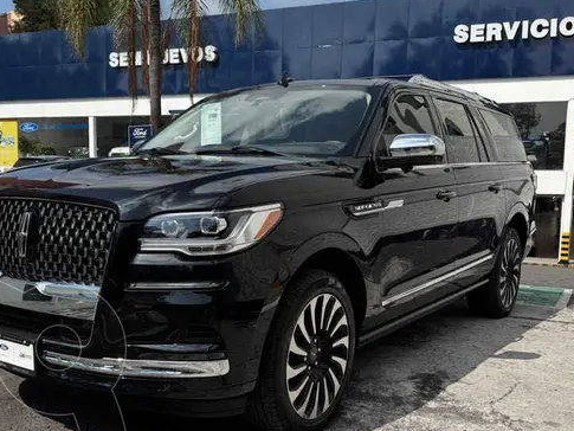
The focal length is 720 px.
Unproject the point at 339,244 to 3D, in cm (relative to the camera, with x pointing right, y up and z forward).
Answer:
(26, -15, 368)

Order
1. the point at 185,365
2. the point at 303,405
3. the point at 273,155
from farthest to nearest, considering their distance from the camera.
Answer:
1. the point at 273,155
2. the point at 303,405
3. the point at 185,365

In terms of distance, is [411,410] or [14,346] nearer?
[14,346]

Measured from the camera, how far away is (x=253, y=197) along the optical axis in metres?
3.21

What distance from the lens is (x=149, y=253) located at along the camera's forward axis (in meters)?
3.02

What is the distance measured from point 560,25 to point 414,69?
11.6ft

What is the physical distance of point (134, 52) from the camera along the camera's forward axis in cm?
1592

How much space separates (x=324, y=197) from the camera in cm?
365

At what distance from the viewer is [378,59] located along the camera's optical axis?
19498mm

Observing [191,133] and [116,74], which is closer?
[191,133]

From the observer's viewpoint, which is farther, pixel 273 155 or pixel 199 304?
pixel 273 155

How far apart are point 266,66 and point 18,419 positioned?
60.1 ft

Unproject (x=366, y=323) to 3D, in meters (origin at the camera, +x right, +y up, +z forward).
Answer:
(0.45, -0.62, 4.09)

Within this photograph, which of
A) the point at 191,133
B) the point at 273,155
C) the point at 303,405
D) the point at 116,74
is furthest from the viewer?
the point at 116,74

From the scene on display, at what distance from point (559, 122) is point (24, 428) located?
16.4 m

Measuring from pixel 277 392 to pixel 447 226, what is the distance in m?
2.33

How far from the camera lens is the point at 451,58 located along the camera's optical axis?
61.6ft

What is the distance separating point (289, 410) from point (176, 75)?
20.3 m

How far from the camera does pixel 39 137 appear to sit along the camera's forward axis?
89.5 feet

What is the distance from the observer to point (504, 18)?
59.3 ft

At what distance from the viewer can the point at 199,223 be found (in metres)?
3.04

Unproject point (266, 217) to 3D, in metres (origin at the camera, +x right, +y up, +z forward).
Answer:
(-0.09, -0.01, 3.24)

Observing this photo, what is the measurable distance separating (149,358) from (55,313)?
0.50 metres
